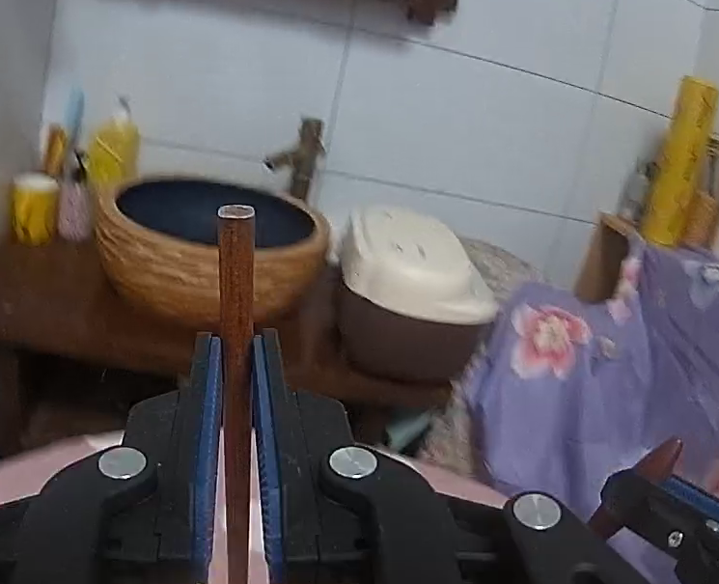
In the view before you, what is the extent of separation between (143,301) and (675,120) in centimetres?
109.4

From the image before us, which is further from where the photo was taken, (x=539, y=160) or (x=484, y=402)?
(x=539, y=160)

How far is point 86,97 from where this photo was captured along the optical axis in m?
1.03

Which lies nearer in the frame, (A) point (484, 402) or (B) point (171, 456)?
(B) point (171, 456)

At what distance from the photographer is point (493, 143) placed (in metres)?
1.23

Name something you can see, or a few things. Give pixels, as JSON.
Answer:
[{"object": "dark wooden chopstick", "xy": [233, 420]}]

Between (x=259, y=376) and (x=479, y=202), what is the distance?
4.039 ft

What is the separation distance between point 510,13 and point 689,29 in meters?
0.52

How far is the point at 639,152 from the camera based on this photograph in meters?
1.31

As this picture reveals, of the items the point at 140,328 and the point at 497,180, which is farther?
the point at 497,180

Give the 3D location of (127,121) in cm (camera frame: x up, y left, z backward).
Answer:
(32.2, 43.7, -103.1)

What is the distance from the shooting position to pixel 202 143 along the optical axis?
111.7 cm

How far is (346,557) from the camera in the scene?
7.2cm

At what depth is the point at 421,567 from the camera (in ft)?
0.22

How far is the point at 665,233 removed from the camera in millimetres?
1150

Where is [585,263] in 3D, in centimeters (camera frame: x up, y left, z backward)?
(5.4, -56.0, -138.9)

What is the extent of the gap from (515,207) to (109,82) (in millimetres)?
913

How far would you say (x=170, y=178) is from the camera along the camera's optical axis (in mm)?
1034
